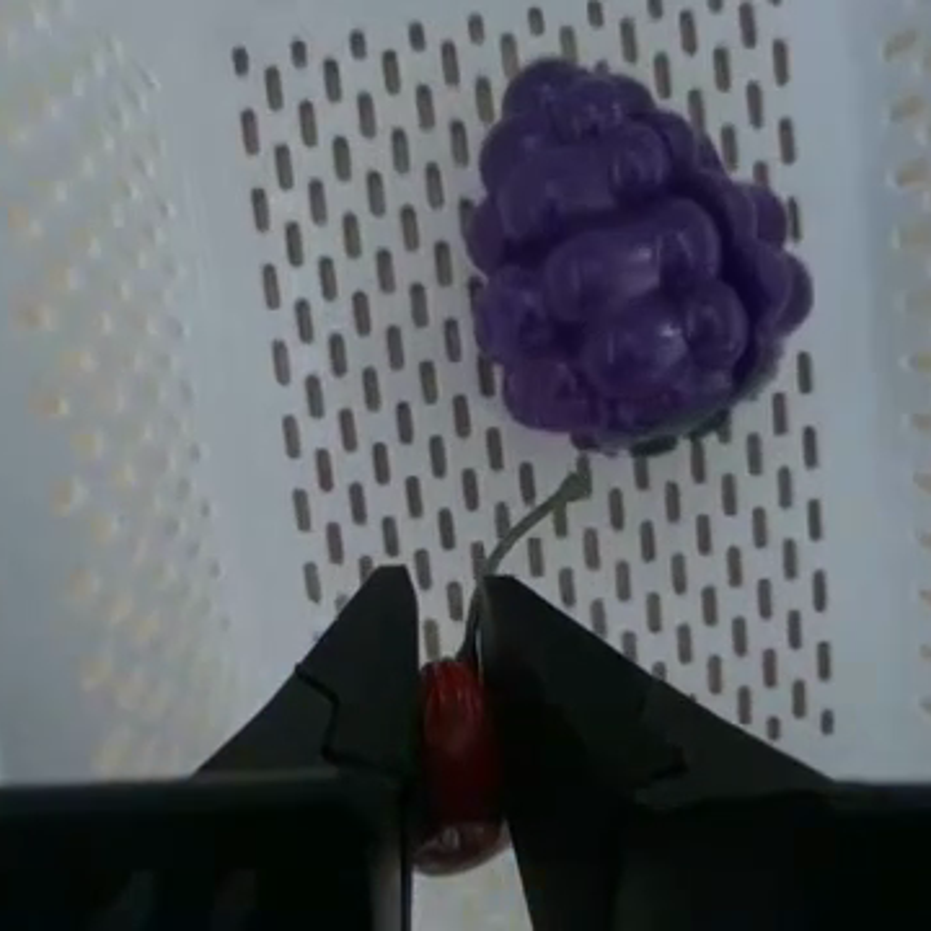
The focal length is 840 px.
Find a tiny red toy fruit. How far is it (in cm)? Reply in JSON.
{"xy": [464, 841], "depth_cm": 8.2}
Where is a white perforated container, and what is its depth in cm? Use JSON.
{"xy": [169, 182], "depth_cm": 14.5}
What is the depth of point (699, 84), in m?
0.144
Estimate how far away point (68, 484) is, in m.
0.101
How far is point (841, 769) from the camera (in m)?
0.158
